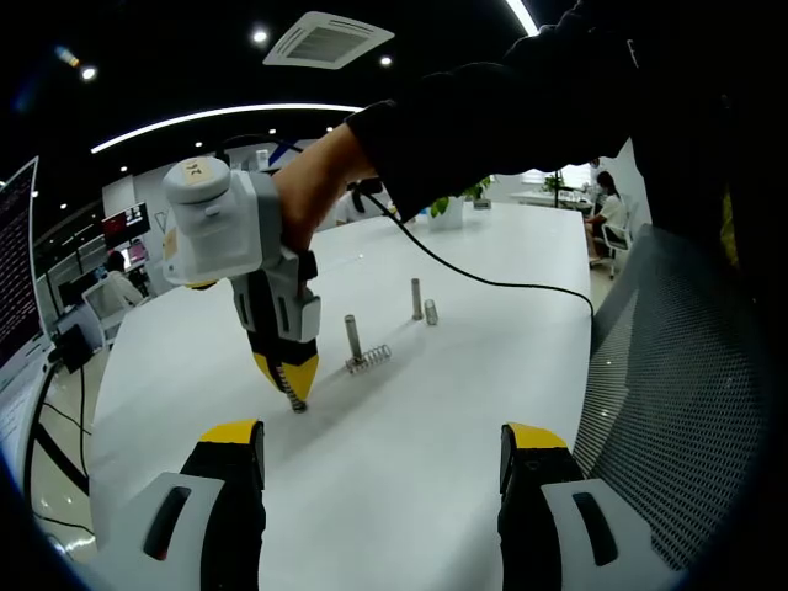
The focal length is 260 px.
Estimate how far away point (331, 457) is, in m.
0.18
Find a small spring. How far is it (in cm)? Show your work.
Position in the image: (376, 356)
Opposite edges: (347, 368), (389, 350)
Apparent size = sqrt((389 - 347)^2 + (368 - 350)^2) = 46 px
Actual size ≈ 5.5 cm
Depth = focal length * actual size / apparent size = 260 * 5.5 / 46 = 31.1 cm
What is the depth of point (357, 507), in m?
0.14
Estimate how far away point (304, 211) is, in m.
0.16
